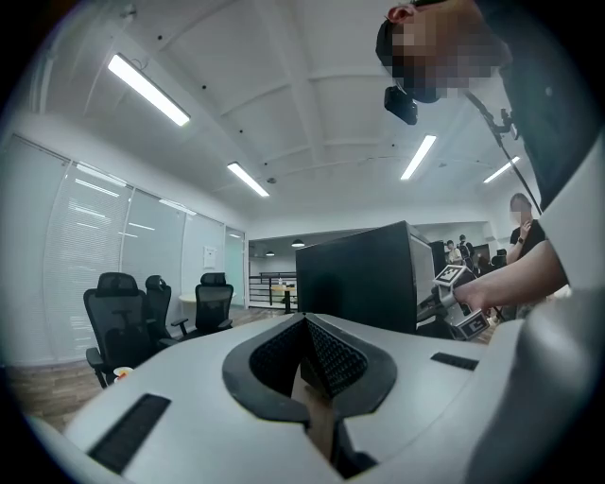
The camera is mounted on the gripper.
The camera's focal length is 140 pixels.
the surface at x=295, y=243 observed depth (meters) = 4.32
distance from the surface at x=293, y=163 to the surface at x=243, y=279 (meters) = 3.58
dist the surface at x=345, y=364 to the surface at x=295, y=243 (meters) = 4.26
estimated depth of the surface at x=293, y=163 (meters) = 3.28
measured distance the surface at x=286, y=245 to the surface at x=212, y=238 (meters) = 2.19
